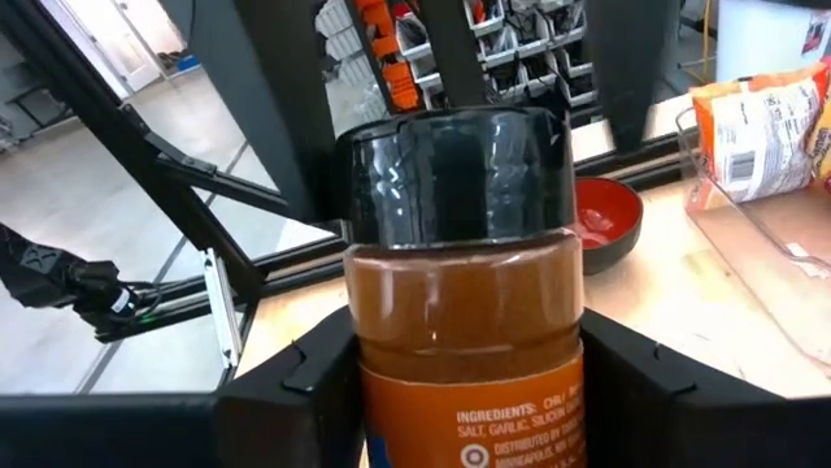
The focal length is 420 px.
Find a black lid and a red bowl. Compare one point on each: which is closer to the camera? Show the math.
Black lid: at (462, 170), depth ≈ 6.1 cm
Red bowl: at (610, 206), depth ≈ 43.5 cm
Comparison: 6.1 < 43.5
Answer: black lid
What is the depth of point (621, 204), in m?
0.425
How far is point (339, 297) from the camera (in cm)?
54.9
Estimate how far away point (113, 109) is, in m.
0.421
